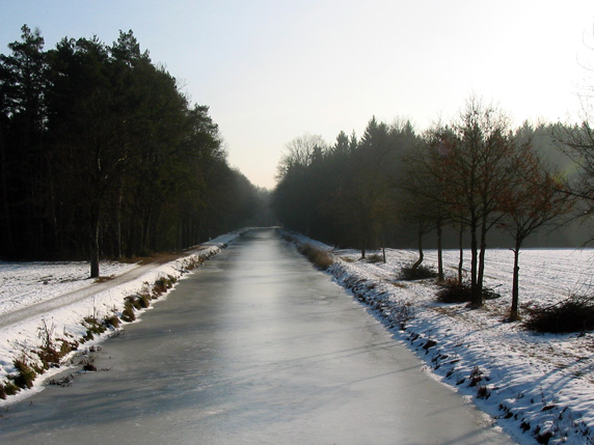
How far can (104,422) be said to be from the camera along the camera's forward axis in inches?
358

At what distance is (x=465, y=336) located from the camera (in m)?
14.4

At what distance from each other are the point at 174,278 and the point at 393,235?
4314cm

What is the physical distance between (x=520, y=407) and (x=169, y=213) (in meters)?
43.3

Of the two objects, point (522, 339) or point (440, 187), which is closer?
point (522, 339)

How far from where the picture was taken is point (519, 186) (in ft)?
67.6

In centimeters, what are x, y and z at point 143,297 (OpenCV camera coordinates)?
(-552, 269, 2263)

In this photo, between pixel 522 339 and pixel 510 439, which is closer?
pixel 510 439

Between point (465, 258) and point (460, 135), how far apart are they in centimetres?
2662

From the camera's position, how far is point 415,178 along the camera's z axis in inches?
1059

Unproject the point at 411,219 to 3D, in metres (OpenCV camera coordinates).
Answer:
(5.53, -0.14, 31.15)

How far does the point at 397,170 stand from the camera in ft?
191

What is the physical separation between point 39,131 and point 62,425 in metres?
38.6

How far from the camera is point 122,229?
48.3 metres

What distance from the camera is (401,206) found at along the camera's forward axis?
108 ft

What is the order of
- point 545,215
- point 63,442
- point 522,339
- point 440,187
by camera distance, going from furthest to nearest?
point 440,187 > point 545,215 > point 522,339 > point 63,442

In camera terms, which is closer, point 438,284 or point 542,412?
point 542,412

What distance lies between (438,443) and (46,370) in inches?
310

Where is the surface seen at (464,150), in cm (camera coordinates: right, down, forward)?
(527, -224, 2047)

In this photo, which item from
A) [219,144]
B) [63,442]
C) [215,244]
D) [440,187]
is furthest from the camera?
[215,244]

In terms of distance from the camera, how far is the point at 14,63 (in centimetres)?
4276

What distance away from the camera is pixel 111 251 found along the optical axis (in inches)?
1773

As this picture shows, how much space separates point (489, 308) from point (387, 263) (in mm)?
22125
